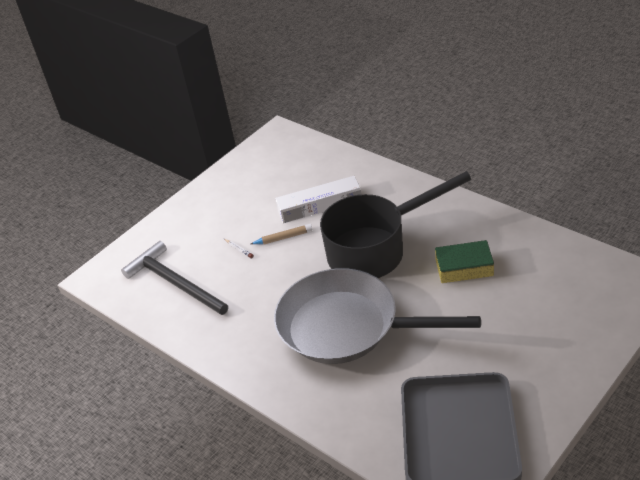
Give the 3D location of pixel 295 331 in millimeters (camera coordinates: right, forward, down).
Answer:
(-49, 1868, 182)

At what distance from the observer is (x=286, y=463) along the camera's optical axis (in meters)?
2.430

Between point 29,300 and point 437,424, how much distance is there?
69.87 inches

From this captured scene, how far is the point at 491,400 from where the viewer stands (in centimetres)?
168.5

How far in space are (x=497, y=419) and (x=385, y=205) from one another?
551 mm

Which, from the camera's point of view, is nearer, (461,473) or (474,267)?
(461,473)

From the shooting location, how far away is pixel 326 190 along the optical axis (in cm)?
212.4

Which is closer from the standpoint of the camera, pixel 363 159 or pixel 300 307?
pixel 300 307

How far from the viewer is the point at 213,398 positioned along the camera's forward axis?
2620 millimetres

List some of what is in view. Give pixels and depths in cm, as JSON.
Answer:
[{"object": "pot", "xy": [372, 228], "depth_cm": 206.4}, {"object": "box", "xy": [315, 199], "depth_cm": 210.6}]

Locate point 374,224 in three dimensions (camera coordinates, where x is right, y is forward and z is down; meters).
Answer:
(0.120, 2.059, -0.034)

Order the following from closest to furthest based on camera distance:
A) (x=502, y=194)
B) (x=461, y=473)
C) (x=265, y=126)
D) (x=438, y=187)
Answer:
(x=461, y=473) → (x=438, y=187) → (x=265, y=126) → (x=502, y=194)

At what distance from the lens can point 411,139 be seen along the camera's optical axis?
3384mm

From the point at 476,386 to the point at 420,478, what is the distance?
0.219m

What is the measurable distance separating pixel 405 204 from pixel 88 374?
125.0cm

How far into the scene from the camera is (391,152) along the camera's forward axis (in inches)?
131.61

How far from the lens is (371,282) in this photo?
6.230ft

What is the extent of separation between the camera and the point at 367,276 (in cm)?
190.3
